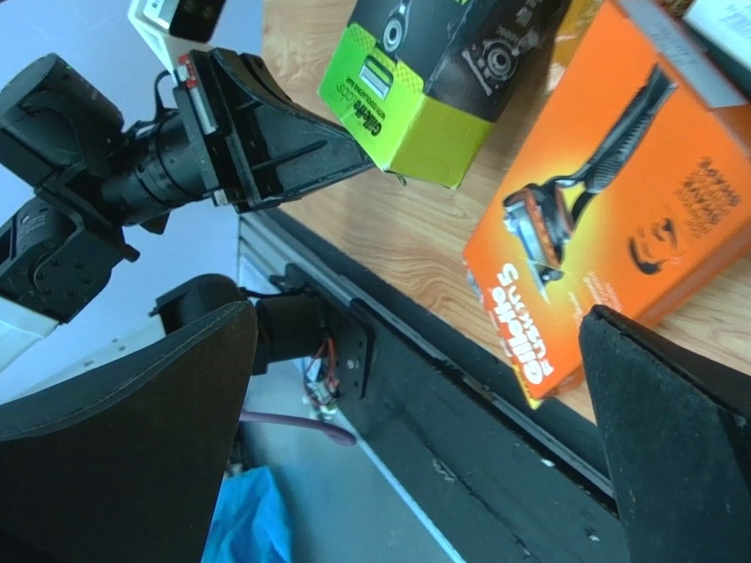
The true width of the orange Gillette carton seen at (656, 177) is 4 in.
